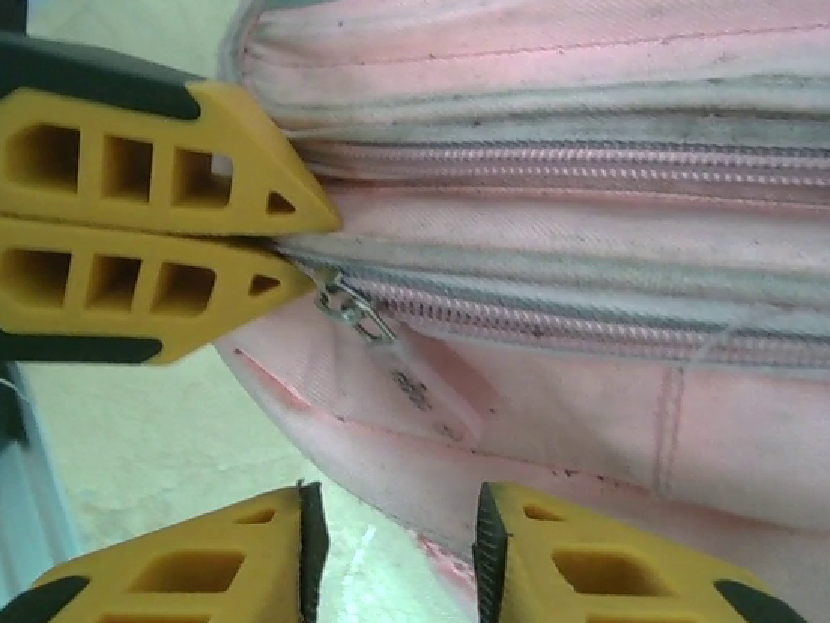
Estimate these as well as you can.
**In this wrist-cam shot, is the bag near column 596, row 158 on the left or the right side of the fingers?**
right

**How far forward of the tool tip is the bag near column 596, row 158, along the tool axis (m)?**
0.030 metres

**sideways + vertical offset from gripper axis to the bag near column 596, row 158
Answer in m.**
right 0.032 metres, then up 0.049 metres

